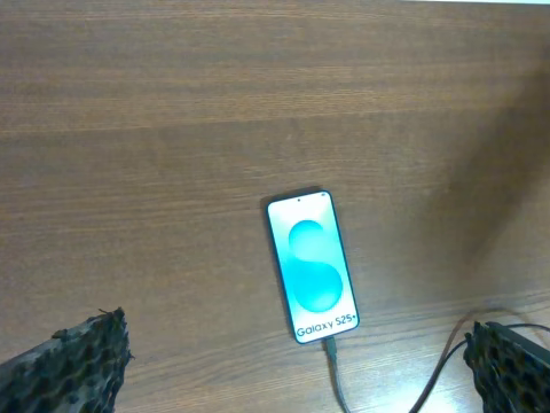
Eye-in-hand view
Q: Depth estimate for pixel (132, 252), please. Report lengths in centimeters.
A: Looks like 39.3 centimeters.
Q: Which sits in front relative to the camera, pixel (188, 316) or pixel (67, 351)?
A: Pixel (67, 351), it seems.
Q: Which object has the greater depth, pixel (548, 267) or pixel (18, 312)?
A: Looks like pixel (548, 267).
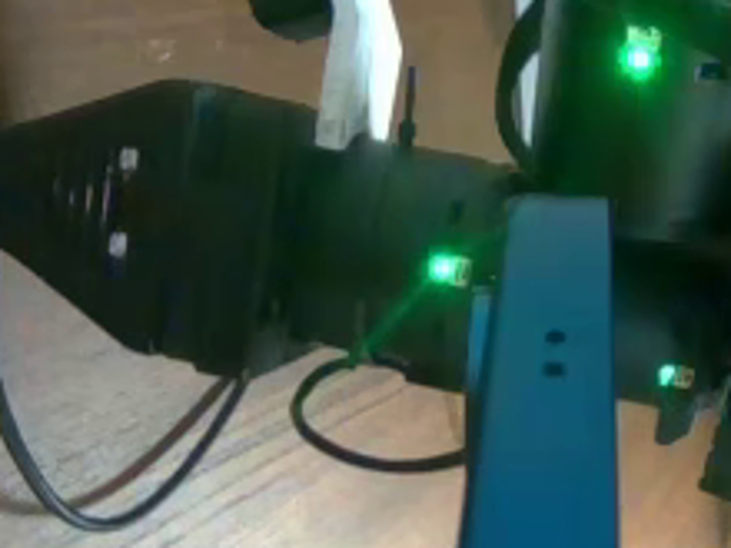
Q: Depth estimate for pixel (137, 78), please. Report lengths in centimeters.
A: Looks like 38.1 centimeters.
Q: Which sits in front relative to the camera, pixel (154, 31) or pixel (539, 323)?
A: Pixel (539, 323), it seems.
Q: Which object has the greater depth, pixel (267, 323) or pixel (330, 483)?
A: Looks like pixel (330, 483).
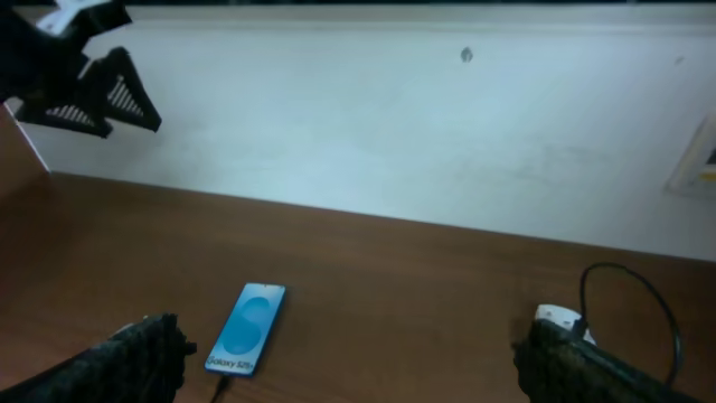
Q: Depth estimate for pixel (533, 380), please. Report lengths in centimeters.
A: Looks like 9.0 centimeters.
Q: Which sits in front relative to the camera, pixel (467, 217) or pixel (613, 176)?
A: Pixel (613, 176), it seems.
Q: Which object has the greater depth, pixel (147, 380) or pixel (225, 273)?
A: Looks like pixel (225, 273).
